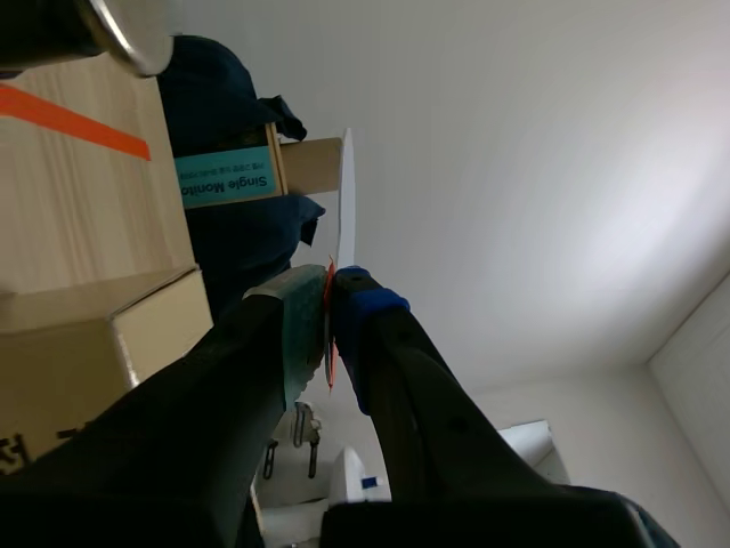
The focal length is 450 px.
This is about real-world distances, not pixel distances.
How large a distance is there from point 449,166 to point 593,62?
40.2cm

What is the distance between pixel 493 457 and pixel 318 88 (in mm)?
1031

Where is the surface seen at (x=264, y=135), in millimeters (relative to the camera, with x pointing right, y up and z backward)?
(-147, 185, -606)

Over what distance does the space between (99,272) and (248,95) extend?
1.376ft

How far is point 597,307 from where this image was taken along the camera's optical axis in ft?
5.979

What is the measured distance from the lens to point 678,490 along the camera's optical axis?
2007mm

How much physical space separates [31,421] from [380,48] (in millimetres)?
940

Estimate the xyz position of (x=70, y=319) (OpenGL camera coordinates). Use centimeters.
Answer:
(-11.3, -1.8, -16.4)

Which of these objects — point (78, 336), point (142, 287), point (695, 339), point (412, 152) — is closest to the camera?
point (78, 336)

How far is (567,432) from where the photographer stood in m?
2.233

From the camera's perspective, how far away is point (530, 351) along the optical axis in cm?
207.0

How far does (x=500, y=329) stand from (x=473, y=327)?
12.6 centimetres

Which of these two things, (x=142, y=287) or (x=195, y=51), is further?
(x=195, y=51)

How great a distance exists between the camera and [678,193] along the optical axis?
1346 millimetres

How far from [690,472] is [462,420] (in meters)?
2.616

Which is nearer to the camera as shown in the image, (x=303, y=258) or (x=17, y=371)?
(x=17, y=371)

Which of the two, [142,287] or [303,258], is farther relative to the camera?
[303,258]

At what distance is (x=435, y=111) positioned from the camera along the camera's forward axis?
3.478 feet

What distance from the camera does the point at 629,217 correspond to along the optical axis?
4.622 ft

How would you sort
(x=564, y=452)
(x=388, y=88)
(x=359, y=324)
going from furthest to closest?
(x=564, y=452) → (x=388, y=88) → (x=359, y=324)

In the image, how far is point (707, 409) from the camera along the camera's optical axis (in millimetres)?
1934

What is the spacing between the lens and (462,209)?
131.9cm

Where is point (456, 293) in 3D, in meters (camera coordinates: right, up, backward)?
(0.312, -0.084, -1.650)
